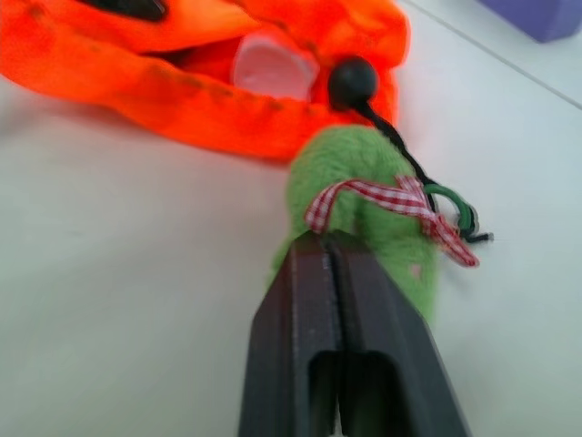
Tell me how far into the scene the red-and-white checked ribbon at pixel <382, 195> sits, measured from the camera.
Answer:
Approximately 9.8 cm
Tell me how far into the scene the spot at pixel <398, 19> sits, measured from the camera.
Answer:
Approximately 15.6 cm
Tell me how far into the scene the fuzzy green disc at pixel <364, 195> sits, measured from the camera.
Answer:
Approximately 9.9 cm
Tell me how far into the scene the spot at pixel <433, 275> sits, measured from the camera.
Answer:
Approximately 9.9 cm
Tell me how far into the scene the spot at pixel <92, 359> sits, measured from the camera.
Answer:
Approximately 8.7 cm
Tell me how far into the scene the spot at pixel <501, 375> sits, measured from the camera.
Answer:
Approximately 10.1 cm
